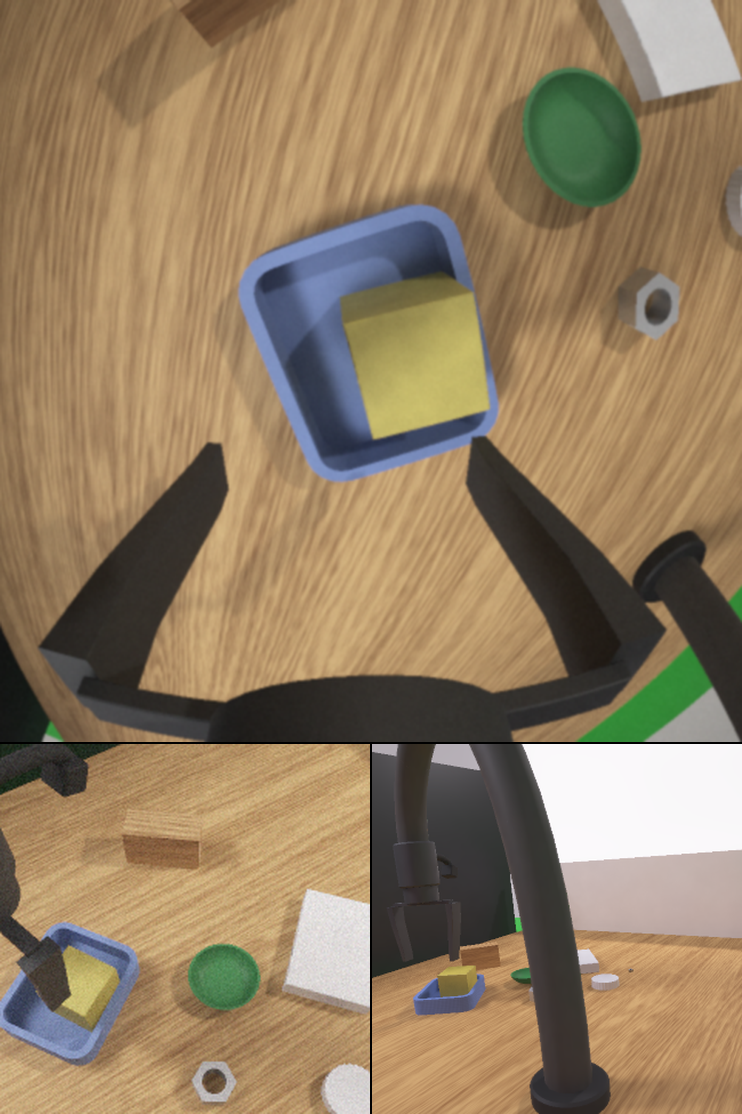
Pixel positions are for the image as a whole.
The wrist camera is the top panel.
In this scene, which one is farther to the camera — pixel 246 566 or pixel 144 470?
pixel 246 566

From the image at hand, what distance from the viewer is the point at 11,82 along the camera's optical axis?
0.544 feet

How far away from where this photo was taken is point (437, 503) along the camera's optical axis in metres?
0.301

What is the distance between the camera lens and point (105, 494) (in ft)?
0.913

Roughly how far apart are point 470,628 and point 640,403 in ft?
0.842

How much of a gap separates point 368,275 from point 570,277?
0.125 meters

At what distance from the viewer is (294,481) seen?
11.19 inches

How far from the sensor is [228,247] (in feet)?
0.739

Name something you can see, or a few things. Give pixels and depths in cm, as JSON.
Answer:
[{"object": "bowl", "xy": [582, 136], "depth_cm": 21.3}, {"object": "nut", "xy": [659, 307], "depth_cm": 25.2}, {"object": "tray", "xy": [317, 343], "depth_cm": 24.7}, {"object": "cube", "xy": [416, 353], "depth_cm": 19.2}]

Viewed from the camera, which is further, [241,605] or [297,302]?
[241,605]

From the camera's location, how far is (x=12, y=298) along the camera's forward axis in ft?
0.717

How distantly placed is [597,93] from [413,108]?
0.111 meters

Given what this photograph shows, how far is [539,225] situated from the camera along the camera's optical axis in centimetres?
23.5

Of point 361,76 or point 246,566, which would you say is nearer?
point 361,76

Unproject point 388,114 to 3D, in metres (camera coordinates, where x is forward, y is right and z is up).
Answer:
(0.207, 0.012, 0.135)

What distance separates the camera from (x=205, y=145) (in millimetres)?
203

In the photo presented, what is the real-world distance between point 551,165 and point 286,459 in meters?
0.242

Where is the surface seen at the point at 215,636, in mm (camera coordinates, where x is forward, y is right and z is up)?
(347, -142, -253)
